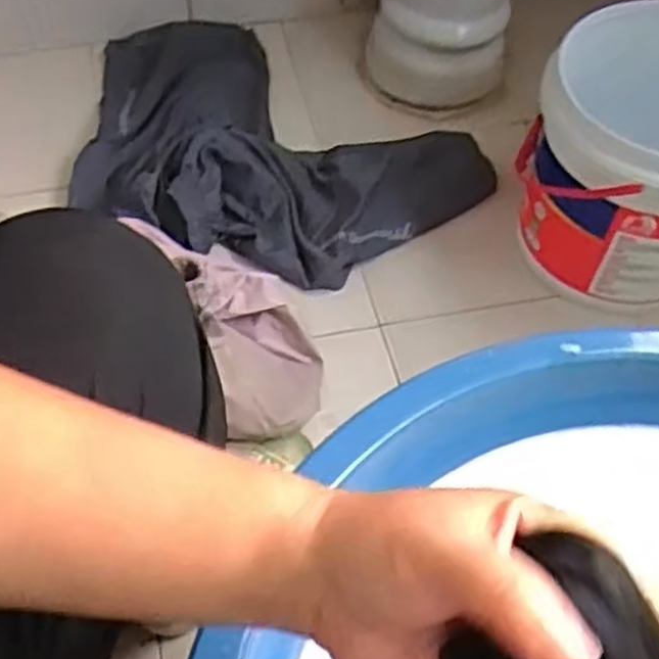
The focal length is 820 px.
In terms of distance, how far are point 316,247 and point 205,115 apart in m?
0.286

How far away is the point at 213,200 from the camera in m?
0.985

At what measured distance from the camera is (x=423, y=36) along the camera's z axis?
1149mm

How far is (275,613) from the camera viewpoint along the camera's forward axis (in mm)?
292

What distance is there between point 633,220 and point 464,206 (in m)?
0.251

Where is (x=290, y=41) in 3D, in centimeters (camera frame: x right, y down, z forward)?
(-6.3, -45.3, 128.3)

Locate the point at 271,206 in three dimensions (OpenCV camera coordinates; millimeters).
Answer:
(-77, -159, 1059)

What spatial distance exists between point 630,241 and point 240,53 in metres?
0.623

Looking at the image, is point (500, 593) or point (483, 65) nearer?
point (500, 593)

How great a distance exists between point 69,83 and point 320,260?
1.842 ft

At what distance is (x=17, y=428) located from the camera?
0.291 m

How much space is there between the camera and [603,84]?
2.972ft

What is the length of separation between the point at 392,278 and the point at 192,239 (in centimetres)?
25.0

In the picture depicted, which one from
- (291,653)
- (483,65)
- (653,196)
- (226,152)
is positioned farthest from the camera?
(483,65)

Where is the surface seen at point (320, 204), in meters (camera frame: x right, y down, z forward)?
(-0.013, -0.161, 1.058)

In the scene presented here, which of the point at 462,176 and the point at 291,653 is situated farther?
the point at 462,176

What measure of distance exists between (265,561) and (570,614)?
0.335 feet

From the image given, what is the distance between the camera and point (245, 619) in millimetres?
298

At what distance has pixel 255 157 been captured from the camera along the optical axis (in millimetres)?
1027

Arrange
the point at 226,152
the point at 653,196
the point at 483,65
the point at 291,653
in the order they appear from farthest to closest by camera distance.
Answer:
the point at 483,65, the point at 226,152, the point at 653,196, the point at 291,653

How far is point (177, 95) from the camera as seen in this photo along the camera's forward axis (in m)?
1.120

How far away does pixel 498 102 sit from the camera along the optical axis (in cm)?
123.6

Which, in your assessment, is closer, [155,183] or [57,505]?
[57,505]
